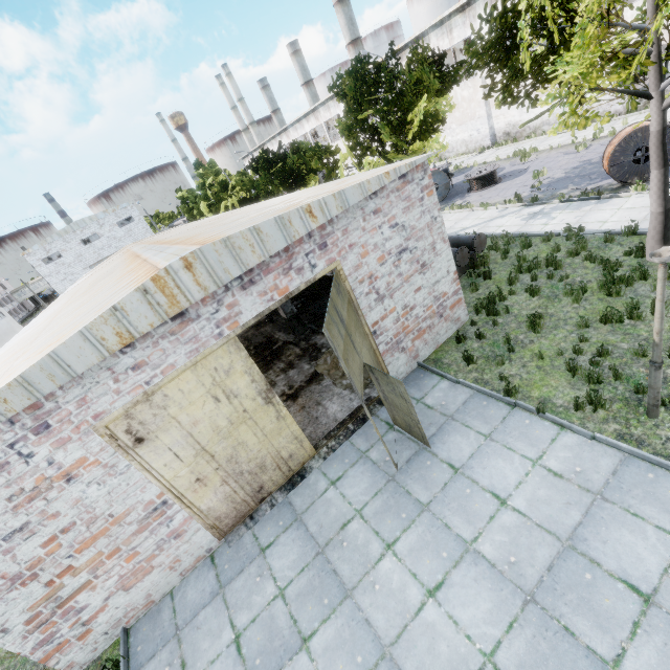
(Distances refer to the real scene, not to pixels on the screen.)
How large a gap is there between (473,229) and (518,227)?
5.97 ft

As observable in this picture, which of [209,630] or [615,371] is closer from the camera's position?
[209,630]

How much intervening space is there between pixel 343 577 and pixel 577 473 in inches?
179

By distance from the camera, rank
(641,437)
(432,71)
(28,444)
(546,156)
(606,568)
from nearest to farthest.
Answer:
1. (606,568)
2. (28,444)
3. (641,437)
4. (432,71)
5. (546,156)

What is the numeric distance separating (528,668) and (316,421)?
251 inches

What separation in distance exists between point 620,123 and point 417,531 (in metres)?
26.4

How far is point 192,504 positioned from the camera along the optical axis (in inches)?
280

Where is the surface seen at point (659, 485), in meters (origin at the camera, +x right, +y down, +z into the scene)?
(5.09, 2.36, 5.27)

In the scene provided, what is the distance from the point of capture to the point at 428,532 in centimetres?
610

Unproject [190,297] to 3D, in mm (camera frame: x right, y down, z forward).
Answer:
(-2578, -661, 5957)

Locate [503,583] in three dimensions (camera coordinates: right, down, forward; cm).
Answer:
(255, 377, 509)

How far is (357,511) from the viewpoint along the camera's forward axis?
6996 mm

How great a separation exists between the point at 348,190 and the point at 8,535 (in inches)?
343

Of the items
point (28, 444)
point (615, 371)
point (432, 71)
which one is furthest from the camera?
point (432, 71)

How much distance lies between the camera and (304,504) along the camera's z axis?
768 cm

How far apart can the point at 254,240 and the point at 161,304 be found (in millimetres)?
2015

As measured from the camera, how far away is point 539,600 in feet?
15.6

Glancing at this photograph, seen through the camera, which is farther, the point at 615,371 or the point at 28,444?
the point at 615,371

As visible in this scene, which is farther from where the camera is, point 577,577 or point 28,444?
point 28,444

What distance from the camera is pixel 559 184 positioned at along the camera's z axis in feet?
53.6

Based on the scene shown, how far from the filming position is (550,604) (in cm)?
469

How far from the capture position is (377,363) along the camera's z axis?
872 centimetres

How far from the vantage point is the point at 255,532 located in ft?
24.9
